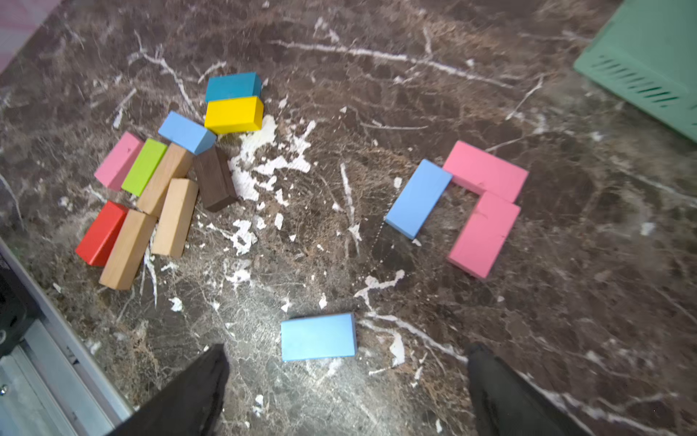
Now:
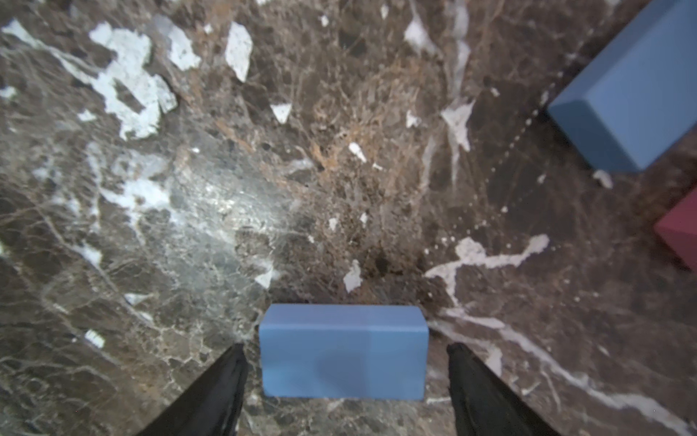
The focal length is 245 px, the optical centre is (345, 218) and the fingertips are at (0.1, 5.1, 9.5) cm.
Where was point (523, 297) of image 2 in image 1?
[401, 301]
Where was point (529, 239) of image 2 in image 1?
[395, 273]
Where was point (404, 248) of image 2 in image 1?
[343, 284]
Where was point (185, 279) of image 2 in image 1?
[252, 312]
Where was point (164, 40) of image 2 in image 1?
[255, 221]
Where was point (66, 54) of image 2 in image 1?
[224, 230]
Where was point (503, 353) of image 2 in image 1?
[401, 335]
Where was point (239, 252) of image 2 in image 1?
[275, 295]
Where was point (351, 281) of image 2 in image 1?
[322, 303]
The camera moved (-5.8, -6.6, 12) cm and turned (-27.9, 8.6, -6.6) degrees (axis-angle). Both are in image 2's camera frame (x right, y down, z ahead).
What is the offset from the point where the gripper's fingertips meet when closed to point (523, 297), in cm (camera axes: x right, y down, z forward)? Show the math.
In image 1: (401, 301)
Lens distortion: small
Corrected for the turn = (401, 301) rotated by (27.9, -8.6, 6.6) degrees = (359, 181)
Parallax in x = 359 - 523 = -164 px
Pixels from centre = 359 - 345 = 14 px
Depth = (focal length · move right - pixels from centre · move ahead) / parallax = (245 · (-5.8) - 14 · 12) / (-164) = (-1421 - 168) / (-164) = -1589 / (-164) = 9.7 cm
Right of the camera ≈ 7.1 cm
Down from the camera ≈ 2.9 cm
From the fingertips = (right, down, depth) - fingertips = (7.1, 2.9, 9.7) - (0.1, 5.1, 9.5) = (7.0, -2.2, 0.2) cm
Is that point where the fingertips would close? no
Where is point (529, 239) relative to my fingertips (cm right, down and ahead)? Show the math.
In image 1: (395, 273)
Lens distortion: small
Corrected for the turn = (395, 273) rotated by (27.9, -8.6, 6.6) degrees = (358, 155)
Parallax in x = 358 - 529 = -171 px
Pixels from centre = 358 - 345 = 13 px
Depth = (focal length · move right - pixels from centre · move ahead) / parallax = (245 · (-5.8) - 13 · 12) / (-171) = (-1421 - 156) / (-171) = -1577 / (-171) = 9.2 cm
Right of the camera = (x - centre x) · depth / focal length = (529 - 345) · 9.2 / 245 = 6.9 cm
Down from the camera = (y - centre y) · depth / focal length = (239 - 218) · 9.2 / 245 = 0.8 cm
From the fingertips = (right, down, depth) - fingertips = (6.9, 0.8, 9.2) - (0.1, 5.1, 9.5) = (6.8, -4.3, -0.3) cm
Is that point where the fingertips would close? no
